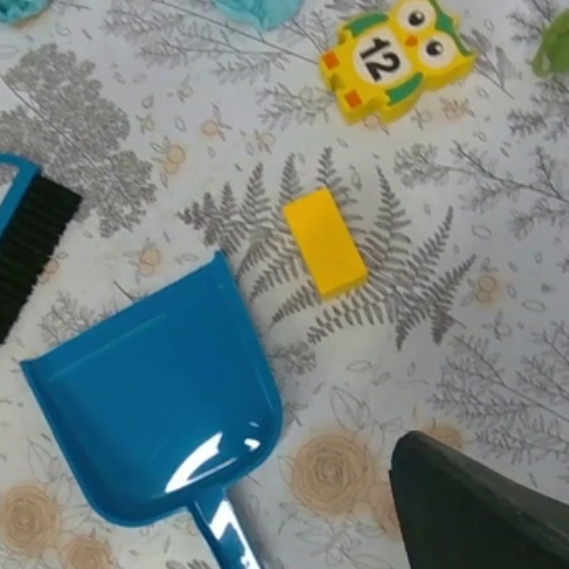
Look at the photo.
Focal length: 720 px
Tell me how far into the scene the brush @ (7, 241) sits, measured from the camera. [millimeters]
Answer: 417
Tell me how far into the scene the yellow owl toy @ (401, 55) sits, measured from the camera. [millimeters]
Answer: 363
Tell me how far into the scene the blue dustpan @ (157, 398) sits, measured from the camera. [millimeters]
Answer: 392
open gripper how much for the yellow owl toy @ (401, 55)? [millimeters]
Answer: 70
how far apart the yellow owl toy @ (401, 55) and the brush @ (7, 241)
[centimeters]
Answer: 23.8
